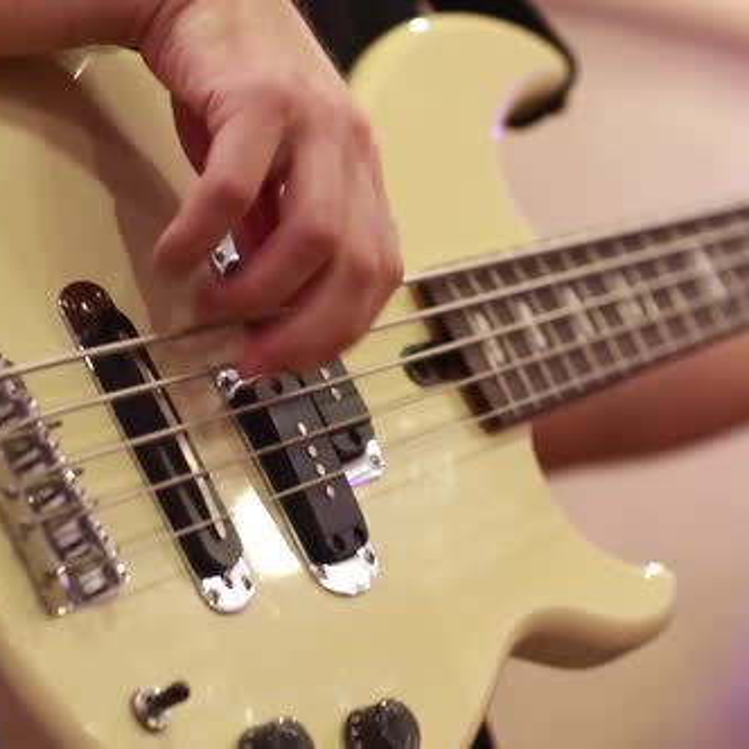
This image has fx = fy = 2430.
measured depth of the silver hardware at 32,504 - 91.5 cm
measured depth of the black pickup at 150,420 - 97.4 cm
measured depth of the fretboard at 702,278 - 136.2 cm
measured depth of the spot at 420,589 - 104.7 cm
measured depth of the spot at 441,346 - 113.0 cm
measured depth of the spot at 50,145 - 98.9 cm
